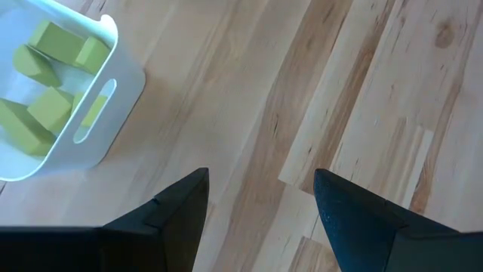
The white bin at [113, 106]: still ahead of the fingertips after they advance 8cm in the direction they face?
Yes.
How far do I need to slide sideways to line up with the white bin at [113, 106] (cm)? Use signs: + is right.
-12.6
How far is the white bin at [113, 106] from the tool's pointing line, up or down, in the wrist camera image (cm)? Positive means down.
-0.8
